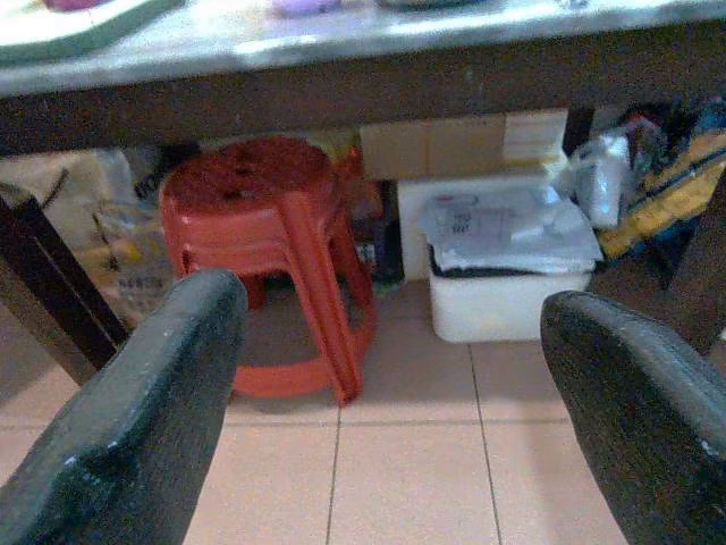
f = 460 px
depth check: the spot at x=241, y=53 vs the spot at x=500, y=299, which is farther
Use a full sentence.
Seen from the camera, of the spot at x=241, y=53 and the spot at x=500, y=299 the further one is the spot at x=500, y=299.
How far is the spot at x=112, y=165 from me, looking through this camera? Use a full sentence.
The estimated depth of the spot at x=112, y=165 from the camera is 995 millimeters.
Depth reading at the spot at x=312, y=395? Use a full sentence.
Looking through the camera, the spot at x=312, y=395 is about 995 millimeters away.
